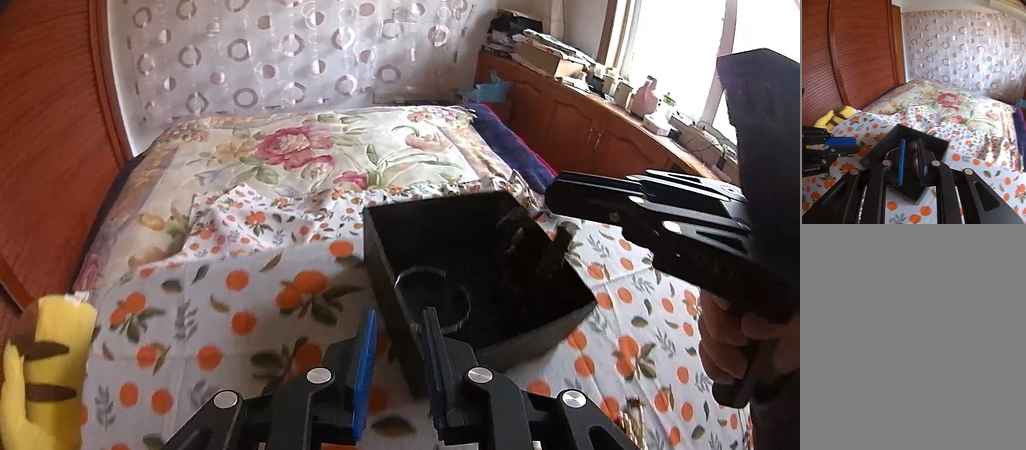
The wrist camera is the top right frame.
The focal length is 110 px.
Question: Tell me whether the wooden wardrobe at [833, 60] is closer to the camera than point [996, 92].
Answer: Yes.

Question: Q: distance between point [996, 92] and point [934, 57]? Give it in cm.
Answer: 132.7

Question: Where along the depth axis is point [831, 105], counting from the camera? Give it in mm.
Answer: 700

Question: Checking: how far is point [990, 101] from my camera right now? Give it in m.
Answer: 0.940

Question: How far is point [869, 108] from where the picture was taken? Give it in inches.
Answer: 32.5

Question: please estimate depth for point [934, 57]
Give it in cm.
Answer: 179.1

